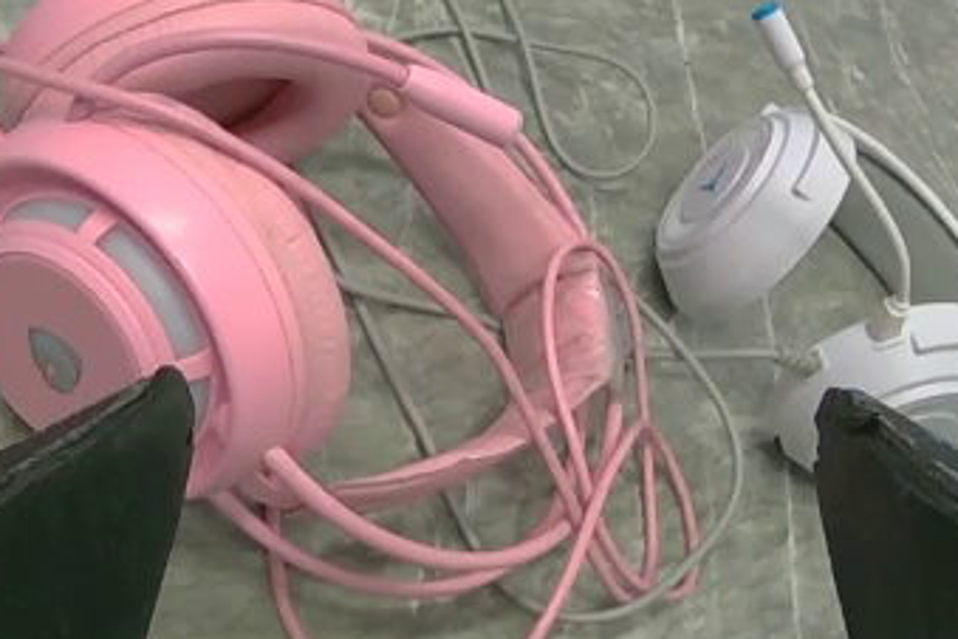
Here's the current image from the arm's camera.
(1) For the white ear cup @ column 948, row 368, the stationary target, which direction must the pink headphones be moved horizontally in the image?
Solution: right
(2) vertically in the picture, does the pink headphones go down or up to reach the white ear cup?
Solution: down
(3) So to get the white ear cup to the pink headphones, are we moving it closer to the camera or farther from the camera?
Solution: closer
